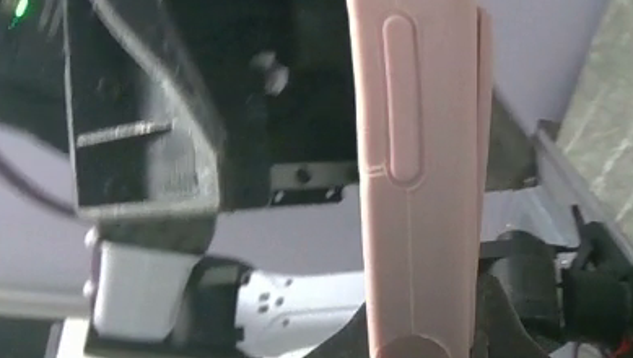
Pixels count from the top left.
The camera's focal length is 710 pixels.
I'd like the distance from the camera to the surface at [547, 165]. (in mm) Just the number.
774
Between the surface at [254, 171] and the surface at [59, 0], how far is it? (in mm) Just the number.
115
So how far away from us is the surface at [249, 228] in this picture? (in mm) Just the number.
875
